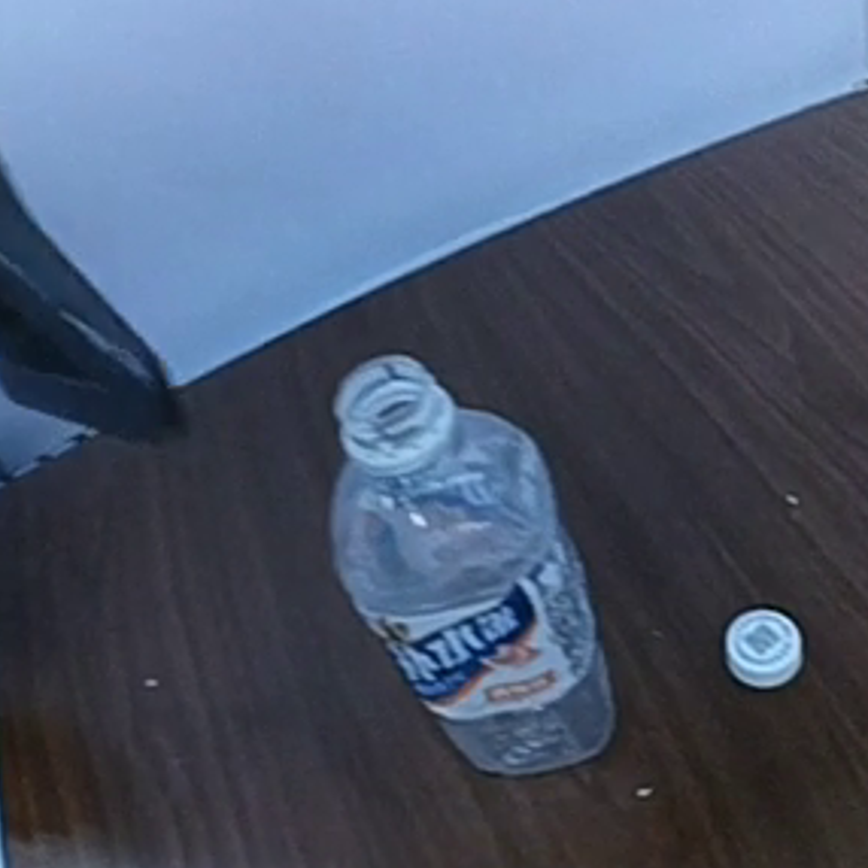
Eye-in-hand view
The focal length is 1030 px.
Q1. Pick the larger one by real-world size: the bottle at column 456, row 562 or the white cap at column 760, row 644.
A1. bottle

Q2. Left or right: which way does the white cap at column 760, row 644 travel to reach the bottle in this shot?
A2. left

